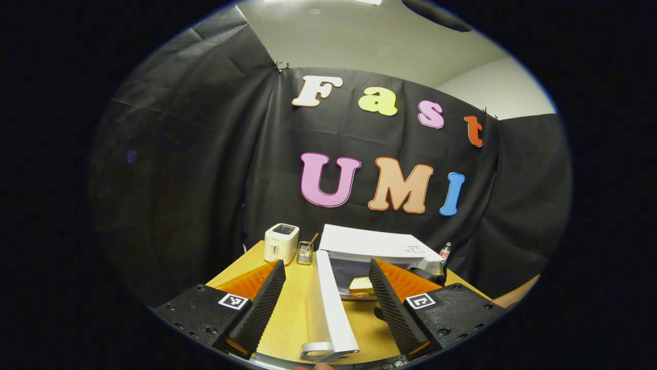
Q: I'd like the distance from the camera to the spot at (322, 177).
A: 33.8 in
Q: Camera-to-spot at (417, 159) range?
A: 32.1 in
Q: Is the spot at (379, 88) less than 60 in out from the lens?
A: Yes
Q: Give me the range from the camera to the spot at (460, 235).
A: 31.3 in
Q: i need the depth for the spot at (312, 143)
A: 33.5 in
